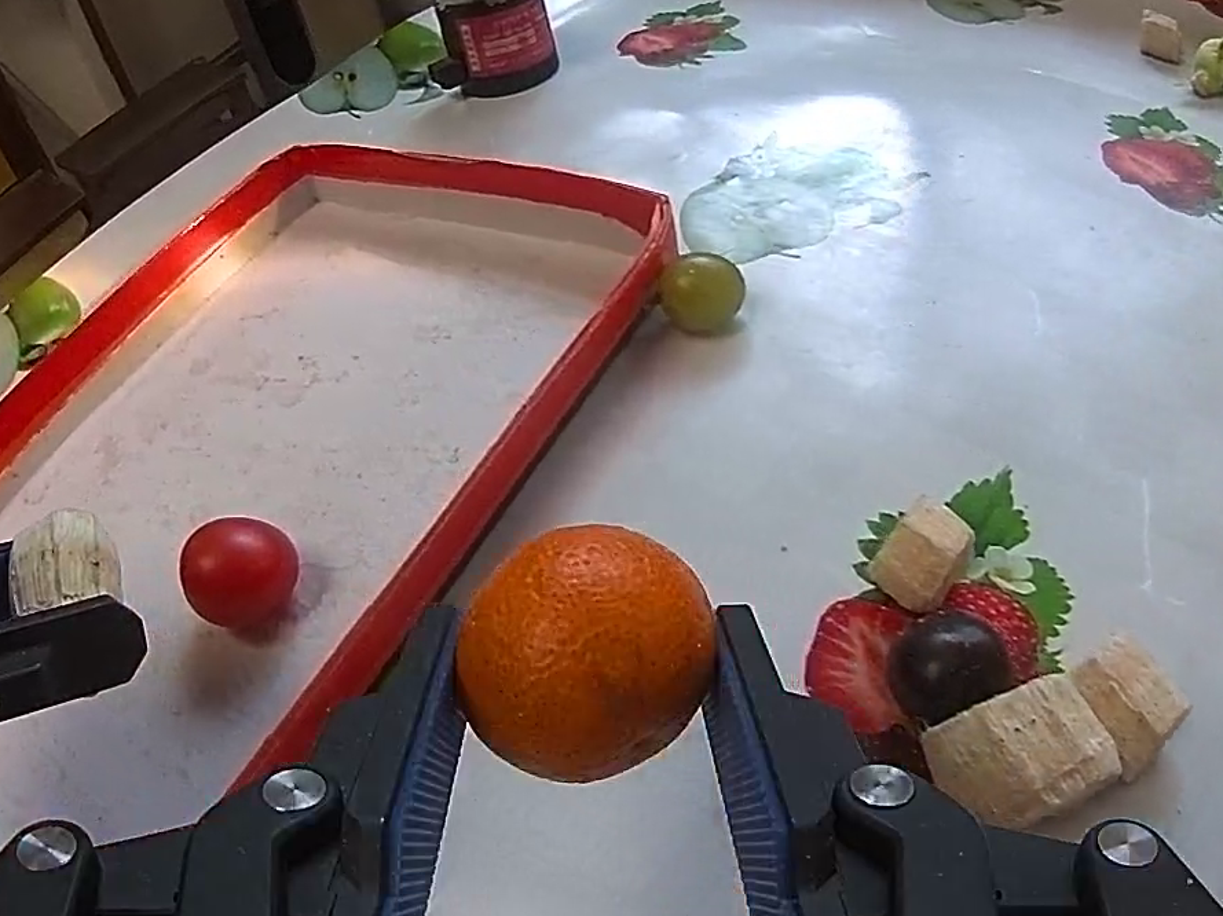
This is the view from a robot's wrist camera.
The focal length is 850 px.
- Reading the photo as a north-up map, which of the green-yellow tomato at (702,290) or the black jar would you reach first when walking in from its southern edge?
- the green-yellow tomato
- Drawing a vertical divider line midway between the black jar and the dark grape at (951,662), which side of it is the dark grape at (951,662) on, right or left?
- right
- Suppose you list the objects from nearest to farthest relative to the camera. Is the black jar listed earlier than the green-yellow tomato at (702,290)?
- no
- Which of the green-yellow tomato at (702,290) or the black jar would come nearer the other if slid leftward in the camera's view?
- the green-yellow tomato
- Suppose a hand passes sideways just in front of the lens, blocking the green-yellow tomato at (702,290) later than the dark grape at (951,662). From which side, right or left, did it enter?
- right
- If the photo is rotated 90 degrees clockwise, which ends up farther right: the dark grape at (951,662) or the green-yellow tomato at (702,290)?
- the green-yellow tomato
